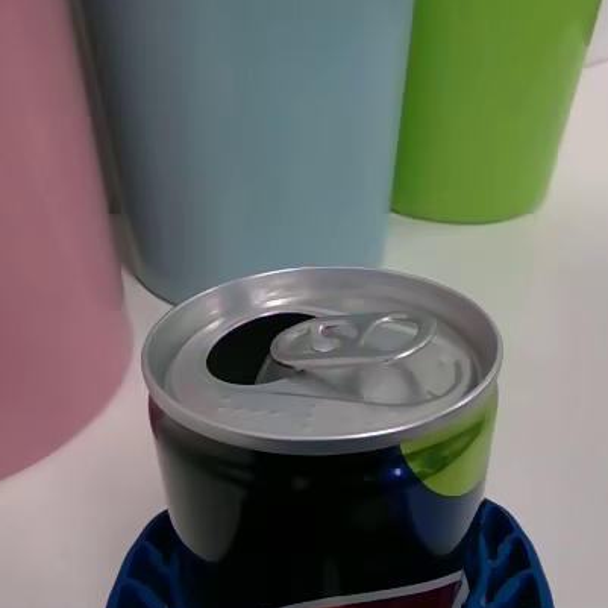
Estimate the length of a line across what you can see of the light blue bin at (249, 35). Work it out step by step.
Actual size ~ 13.2 cm
Opposite edges: (97, 63), (405, 63)
Size in the image = 405 - 97 = 308 px
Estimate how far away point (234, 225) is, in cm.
26.8
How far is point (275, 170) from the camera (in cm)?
25.4
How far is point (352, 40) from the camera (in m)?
0.234
